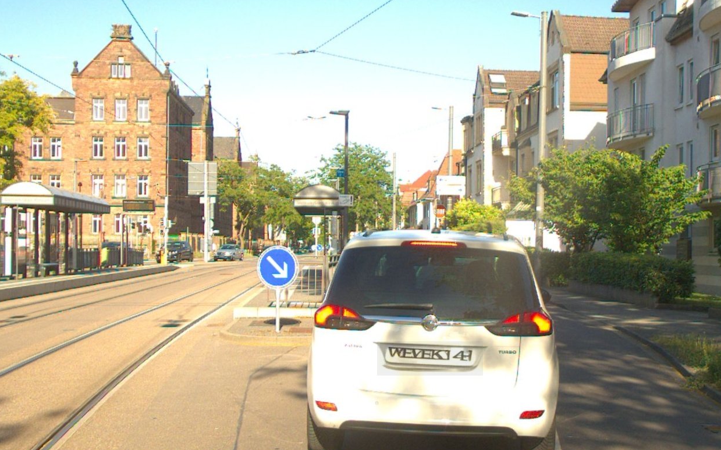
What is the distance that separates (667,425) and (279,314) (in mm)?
10183

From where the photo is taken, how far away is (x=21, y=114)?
5806 cm

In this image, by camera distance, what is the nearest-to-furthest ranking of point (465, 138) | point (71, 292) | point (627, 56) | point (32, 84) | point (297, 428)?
point (297, 428), point (71, 292), point (627, 56), point (32, 84), point (465, 138)

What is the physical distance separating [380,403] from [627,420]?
3506 mm

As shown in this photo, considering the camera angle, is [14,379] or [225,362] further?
[225,362]

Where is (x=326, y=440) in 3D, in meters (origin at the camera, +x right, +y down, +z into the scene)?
(-0.23, 1.38, 6.26)

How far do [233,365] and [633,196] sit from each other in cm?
1867

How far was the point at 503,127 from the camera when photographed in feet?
209

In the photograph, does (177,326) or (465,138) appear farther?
(465,138)

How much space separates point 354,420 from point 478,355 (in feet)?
3.03

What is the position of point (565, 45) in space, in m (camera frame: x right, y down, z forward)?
(10.95, -9.15, 49.97)

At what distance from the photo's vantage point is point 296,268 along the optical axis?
49.4 ft

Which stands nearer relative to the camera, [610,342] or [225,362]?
[225,362]

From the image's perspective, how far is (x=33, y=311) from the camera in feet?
71.0

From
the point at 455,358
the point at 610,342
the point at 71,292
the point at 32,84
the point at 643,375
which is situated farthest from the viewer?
the point at 32,84

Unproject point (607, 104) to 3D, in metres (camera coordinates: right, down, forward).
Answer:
(10.82, -5.02, 40.93)

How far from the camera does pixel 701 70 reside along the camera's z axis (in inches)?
1214

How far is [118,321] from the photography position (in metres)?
18.6

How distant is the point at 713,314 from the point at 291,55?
10.8 meters

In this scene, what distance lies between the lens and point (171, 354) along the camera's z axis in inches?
516

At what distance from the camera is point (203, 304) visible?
23.8 meters

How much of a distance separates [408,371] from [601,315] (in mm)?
16050

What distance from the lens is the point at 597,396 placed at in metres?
9.99
